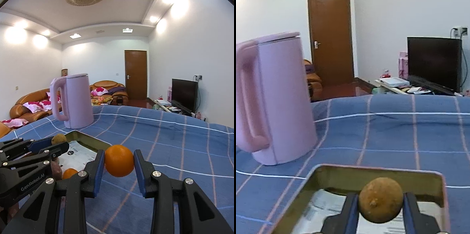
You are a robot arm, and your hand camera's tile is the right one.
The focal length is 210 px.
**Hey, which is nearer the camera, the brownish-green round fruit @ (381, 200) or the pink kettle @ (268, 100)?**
It's the brownish-green round fruit.

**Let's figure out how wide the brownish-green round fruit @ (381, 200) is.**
It's about 2.5 centimetres across.

